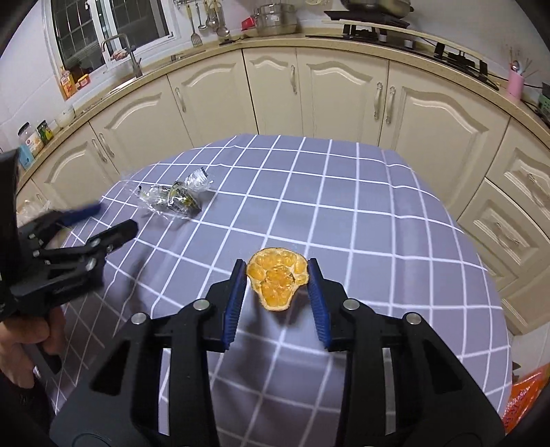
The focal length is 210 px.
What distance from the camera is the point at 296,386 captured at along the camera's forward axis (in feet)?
0.314

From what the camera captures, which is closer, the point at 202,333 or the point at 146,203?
the point at 202,333

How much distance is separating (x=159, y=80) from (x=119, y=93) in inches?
8.09

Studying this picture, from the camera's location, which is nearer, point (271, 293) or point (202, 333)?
point (202, 333)

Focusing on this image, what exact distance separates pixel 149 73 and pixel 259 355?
119.8cm

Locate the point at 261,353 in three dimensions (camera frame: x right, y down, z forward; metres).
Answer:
(-0.009, 0.089, 0.113)

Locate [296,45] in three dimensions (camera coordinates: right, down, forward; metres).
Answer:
(0.080, -0.678, 0.666)

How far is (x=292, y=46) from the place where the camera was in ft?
2.256

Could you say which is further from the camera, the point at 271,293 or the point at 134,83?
the point at 134,83

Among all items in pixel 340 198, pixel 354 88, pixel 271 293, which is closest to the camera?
pixel 271 293

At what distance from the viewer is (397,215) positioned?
0.534 feet

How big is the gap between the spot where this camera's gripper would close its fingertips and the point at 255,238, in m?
0.047

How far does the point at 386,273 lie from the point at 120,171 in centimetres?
115.5

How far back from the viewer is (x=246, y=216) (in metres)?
0.185

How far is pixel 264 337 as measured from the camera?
0.392 ft

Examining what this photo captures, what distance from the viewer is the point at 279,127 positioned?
1.124 m

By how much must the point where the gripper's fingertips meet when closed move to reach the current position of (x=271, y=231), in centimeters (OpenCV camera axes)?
(-0.6, -2.1, 4.3)

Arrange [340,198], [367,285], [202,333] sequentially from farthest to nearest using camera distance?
[340,198] → [367,285] → [202,333]

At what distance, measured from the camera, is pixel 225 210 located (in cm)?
19.4

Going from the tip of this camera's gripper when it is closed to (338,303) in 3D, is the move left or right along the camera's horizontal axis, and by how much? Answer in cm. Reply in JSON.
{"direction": "right", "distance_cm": 2.6}

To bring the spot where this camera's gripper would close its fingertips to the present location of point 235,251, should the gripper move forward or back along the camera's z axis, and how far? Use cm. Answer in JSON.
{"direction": "forward", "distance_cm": 3.5}

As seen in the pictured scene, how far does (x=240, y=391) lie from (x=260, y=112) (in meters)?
1.287

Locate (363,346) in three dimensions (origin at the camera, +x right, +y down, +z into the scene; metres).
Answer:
(0.029, 0.045, 0.057)

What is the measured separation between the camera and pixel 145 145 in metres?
0.881

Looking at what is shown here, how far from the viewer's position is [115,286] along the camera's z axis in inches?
5.97

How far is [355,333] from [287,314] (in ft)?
0.234

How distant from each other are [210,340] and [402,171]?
0.228 metres
